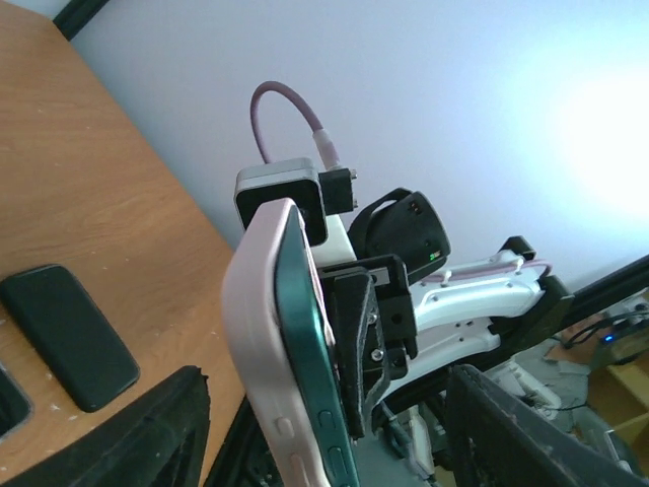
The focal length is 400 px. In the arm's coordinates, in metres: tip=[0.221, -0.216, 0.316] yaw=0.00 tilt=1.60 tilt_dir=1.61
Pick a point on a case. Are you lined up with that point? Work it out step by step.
Case: pixel (256, 336)
Spot straight below the gripper: (317, 395)
Error right in the picture ≈ -0.022 m
Error up in the picture ≈ -0.001 m
Picture right, in the arm's axes = (cos(yaw), sin(yaw)) = (cos(0.00), sin(0.00)) = (1.000, 0.000)
Picture up, in the arm's axes = (-sin(yaw), cos(yaw)) = (0.000, 1.000)
Move = error right × picture right + error up × picture up = -0.022 × (1.000, 0.000) + (-0.001) × (0.000, 1.000) = (-0.022, -0.001) m
Target = tip + move = (0.221, -0.216) + (-0.022, -0.001) = (0.199, -0.217) m
Distance to move = √((-0.022)² + (-0.001)²) = 0.022 m
Lined up (within 0.02 m)? 0.022 ≥ 0.02, so no
